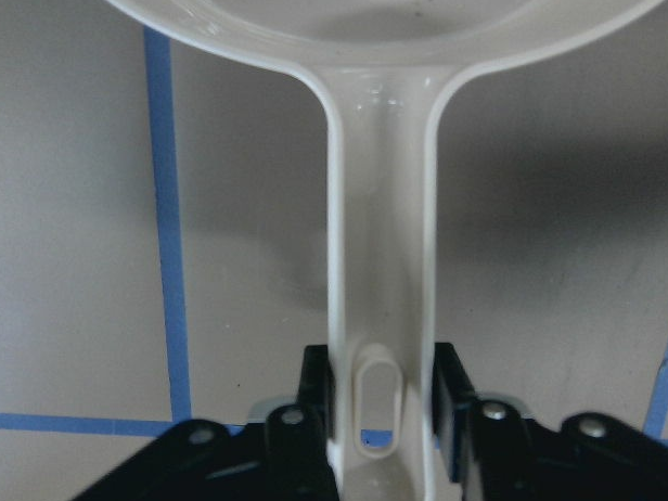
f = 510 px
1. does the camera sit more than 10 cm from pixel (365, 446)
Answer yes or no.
yes
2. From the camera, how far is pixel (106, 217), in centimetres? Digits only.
22.4
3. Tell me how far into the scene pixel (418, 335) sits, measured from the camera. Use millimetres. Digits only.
151
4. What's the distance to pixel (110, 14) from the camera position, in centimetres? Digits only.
19.7
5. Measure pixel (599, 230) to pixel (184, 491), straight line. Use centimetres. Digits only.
19.9
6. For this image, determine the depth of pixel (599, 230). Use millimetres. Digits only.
221
